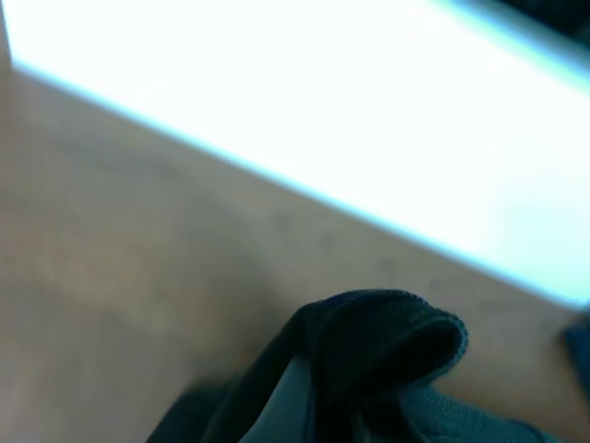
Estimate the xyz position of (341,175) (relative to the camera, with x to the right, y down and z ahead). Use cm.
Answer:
(8.1, -8.0, 69.1)

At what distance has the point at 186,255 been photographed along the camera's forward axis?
583 mm

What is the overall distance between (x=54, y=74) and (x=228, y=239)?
1.367 feet

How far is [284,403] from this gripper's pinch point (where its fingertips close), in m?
0.030

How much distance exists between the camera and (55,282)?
1.652 feet

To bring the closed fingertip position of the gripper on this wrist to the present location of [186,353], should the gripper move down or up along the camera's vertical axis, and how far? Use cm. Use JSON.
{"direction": "down", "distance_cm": 12.4}

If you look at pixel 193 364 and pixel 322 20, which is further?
pixel 322 20

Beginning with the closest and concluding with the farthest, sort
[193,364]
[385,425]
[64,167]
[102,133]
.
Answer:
[385,425]
[193,364]
[64,167]
[102,133]

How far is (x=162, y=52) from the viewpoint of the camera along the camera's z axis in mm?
629

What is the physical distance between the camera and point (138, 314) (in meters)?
0.507

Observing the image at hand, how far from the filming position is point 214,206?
0.661 metres

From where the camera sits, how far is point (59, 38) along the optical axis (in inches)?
26.06

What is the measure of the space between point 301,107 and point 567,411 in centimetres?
64.4

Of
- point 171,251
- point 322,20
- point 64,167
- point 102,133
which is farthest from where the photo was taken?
point 102,133

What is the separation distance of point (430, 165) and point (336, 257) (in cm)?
21.7

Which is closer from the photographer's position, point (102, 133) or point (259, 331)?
point (259, 331)

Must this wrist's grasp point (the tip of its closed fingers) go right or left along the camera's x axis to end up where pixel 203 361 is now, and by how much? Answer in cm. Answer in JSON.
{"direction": "left", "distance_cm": 11.7}

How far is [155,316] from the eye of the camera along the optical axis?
510 millimetres

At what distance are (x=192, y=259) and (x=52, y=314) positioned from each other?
176 millimetres

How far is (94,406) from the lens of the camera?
0.427 metres

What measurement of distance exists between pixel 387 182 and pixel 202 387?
1.388ft

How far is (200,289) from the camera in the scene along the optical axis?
55.4 cm

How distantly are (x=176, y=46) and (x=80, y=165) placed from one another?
9.11 inches

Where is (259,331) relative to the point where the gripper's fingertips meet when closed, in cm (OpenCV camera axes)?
(-5.4, 11.3, 44.3)

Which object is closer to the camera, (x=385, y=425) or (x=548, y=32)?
(x=385, y=425)

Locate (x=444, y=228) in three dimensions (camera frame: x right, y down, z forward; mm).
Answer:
(273, 12, 707)

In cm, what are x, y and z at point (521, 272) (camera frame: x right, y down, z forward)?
(43.7, 9.9, 72.9)
